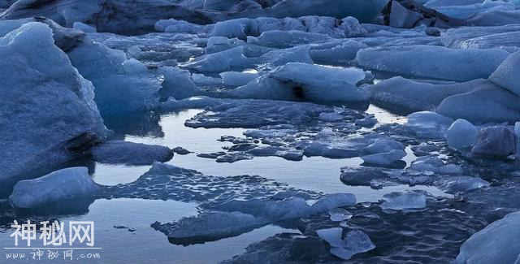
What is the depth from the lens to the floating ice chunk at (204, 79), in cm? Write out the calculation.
Edge pixels: (191, 78), (221, 80)
Real size across the line of sight ≈ 27.1 cm
Apparent size = sqrt((221 - 191)^2 + (80 - 78)^2) = 30 px
Focal length ≈ 720 px
Depth = focal length * real size / apparent size = 720 * 27.1 / 30 = 650.4 cm
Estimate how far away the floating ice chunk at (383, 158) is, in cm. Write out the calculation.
Edge pixels: (363, 162), (406, 154)
Real size across the line of sight ≈ 21.9 cm
Apparent size = sqrt((406 - 363)^2 + (162 - 154)^2) = 44 px
Depth = focal length * real size / apparent size = 720 * 21.9 / 44 = 358.4 cm
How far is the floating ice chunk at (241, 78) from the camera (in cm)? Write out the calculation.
Edge pixels: (219, 75), (259, 75)
Real size across the line of sight ≈ 34.7 cm
Apparent size = 259 - 219 = 40 px
Depth = focal length * real size / apparent size = 720 * 34.7 / 40 = 624.6 cm
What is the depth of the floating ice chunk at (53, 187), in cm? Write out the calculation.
Edge pixels: (8, 199), (94, 182)
Real size across the line of sight ≈ 35.9 cm
Apparent size = sqrt((94 - 8)^2 + (199 - 182)^2) = 88 px
Depth = focal length * real size / apparent size = 720 * 35.9 / 88 = 293.7 cm
